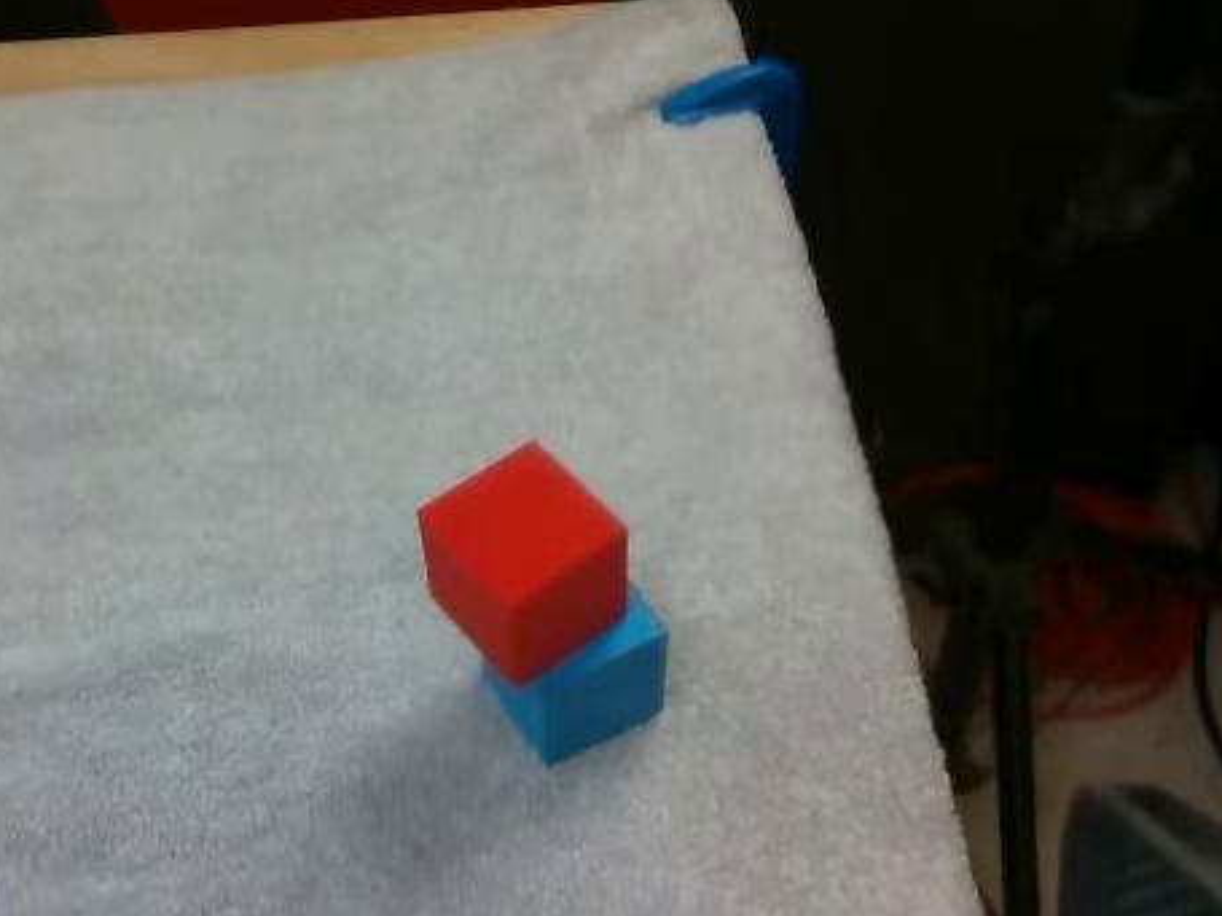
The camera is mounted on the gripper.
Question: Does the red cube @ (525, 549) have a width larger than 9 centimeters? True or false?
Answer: false

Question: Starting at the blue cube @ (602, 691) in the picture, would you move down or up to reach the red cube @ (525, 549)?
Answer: up

